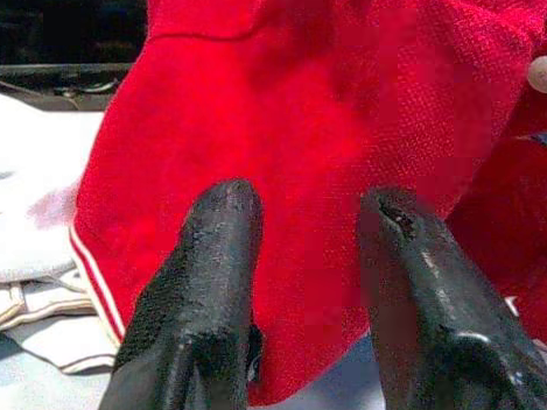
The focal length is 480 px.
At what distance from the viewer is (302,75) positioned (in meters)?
0.144

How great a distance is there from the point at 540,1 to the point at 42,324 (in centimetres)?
21.7

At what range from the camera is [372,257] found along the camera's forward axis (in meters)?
0.088

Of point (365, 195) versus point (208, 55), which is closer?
point (365, 195)

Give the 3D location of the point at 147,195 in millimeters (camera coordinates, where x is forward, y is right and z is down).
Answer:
(185, -49, -4)

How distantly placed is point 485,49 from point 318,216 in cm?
5.4

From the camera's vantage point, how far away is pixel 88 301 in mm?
216

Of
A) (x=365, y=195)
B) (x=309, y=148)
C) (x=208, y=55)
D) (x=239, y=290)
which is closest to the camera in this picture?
(x=239, y=290)

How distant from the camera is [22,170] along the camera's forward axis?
228mm

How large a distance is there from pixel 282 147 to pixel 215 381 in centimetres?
9.5

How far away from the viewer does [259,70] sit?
0.161 m

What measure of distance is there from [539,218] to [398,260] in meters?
0.172

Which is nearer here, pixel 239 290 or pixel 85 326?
pixel 239 290

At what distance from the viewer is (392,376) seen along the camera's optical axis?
7.4 cm

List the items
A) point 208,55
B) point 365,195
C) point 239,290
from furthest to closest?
point 208,55 > point 365,195 > point 239,290

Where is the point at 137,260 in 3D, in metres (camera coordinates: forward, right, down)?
(0.185, -0.053, 0.021)

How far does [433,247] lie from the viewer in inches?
2.80

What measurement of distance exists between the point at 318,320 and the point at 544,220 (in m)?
0.145

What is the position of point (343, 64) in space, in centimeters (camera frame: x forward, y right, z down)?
(12.6, 1.9, -3.8)

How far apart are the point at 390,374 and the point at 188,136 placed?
126 mm

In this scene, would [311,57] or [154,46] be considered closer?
[311,57]

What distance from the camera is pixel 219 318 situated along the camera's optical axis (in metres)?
0.060

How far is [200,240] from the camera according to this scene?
7.1cm
